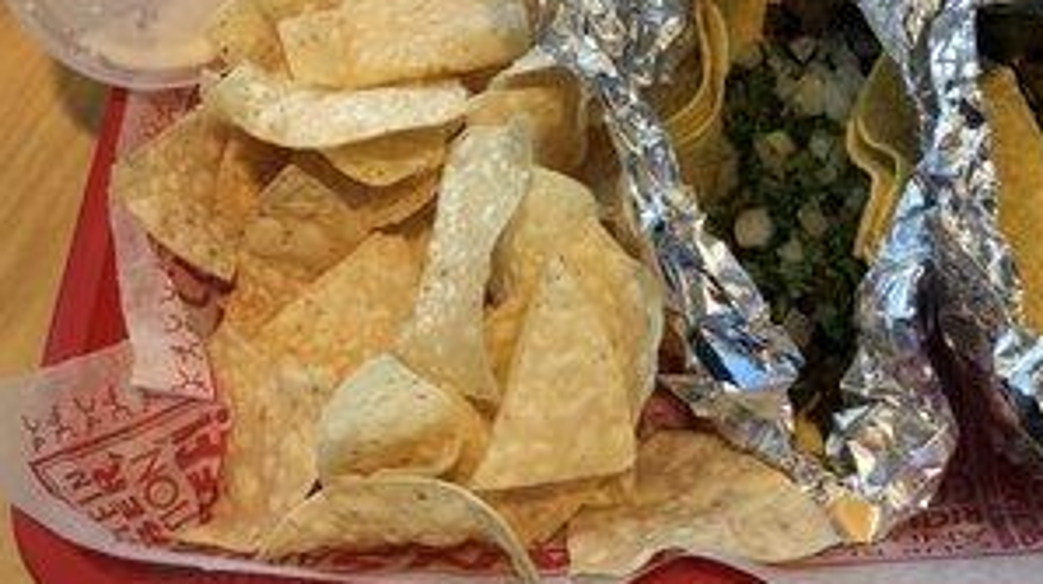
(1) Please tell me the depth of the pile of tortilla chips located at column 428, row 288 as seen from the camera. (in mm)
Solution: ~642 millimeters
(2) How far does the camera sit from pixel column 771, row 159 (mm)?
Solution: ~679 millimeters
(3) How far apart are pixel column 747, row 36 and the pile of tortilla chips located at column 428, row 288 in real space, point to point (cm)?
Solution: ~12.4 centimeters
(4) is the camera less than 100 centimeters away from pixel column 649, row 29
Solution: Yes
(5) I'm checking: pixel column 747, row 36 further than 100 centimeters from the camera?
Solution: No
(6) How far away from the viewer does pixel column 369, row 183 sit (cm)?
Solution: ~66.6 centimeters
